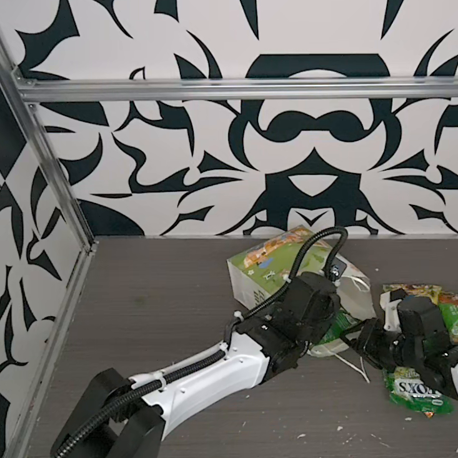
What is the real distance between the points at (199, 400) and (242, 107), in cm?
68.8
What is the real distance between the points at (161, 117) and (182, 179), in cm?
16.5
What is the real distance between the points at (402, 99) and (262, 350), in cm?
67.3
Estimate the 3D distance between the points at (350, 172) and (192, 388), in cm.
76.9
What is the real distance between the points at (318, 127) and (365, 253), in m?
0.374
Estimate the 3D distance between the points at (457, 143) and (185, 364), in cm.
84.7
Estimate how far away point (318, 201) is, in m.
1.181
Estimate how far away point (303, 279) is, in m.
0.670
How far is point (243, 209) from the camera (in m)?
1.219
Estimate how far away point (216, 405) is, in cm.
57.3
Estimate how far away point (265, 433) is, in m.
0.910
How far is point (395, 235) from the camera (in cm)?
128.3
